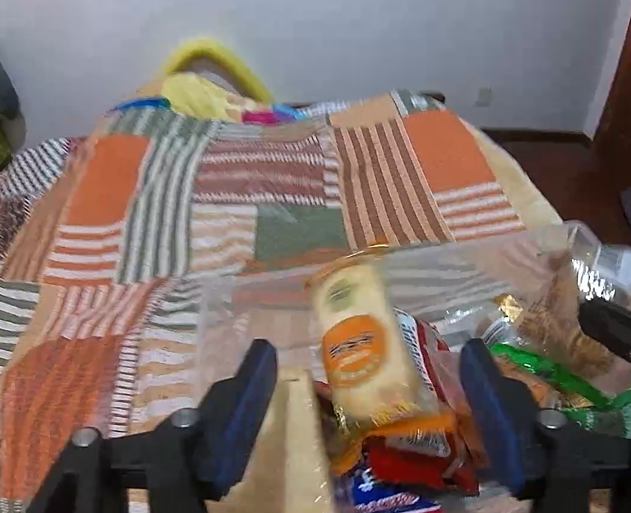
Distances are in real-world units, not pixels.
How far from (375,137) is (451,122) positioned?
0.410 ft

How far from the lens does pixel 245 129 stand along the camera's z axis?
60.6 cm

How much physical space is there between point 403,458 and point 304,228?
0.333m

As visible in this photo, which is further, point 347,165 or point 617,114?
point 617,114

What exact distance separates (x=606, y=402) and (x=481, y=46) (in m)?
1.666

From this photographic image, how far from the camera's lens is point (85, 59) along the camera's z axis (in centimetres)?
106.5

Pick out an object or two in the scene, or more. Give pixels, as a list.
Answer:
- clear plastic container [249,308]

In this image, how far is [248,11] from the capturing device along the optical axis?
110.9 centimetres

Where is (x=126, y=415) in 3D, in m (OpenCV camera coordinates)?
(-0.144, 0.115, 0.228)

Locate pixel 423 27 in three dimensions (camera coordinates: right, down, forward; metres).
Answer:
(0.407, -0.937, 1.239)

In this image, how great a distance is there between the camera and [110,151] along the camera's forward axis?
1.681 ft

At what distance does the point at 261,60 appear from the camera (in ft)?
4.125

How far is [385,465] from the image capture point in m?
0.127

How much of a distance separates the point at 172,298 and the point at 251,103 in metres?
0.502

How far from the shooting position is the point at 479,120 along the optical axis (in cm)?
160.2

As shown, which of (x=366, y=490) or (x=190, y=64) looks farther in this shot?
(x=190, y=64)

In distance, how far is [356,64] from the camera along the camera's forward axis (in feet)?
4.364

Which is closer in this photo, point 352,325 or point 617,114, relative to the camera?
point 352,325
